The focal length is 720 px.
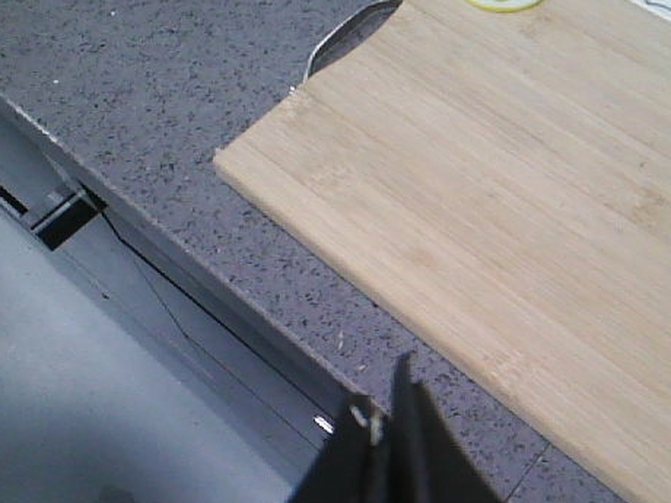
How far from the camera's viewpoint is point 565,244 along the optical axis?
1.112 feet

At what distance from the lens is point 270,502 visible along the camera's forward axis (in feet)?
3.664

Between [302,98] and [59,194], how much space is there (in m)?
0.330

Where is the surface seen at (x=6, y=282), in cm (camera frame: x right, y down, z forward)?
(-58.7, 5.5, 133.1)

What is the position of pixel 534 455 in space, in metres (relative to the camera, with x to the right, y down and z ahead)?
(0.086, 0.089, 0.309)

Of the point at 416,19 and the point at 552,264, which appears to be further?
the point at 416,19

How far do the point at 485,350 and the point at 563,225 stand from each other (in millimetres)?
77

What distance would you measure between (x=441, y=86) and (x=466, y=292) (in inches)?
4.92

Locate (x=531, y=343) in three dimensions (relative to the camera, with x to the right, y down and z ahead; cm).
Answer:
(8.7, 4.1, 31.6)

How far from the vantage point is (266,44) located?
17.15 inches

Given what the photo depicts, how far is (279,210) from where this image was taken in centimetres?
36.3

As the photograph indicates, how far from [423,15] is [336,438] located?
14.33 inches

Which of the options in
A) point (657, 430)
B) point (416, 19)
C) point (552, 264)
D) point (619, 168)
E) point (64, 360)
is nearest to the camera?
point (657, 430)

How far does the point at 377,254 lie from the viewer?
345mm

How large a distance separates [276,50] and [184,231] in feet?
0.430

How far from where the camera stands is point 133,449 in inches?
46.16

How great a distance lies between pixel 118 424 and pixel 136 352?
0.125 meters

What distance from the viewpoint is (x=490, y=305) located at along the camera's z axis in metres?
0.327

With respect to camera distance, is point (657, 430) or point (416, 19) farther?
point (416, 19)

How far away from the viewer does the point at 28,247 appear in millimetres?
1364

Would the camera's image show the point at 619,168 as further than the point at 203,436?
No

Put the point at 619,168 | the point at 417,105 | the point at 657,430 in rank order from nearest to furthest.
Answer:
1. the point at 657,430
2. the point at 619,168
3. the point at 417,105

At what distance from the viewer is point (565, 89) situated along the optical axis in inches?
15.14
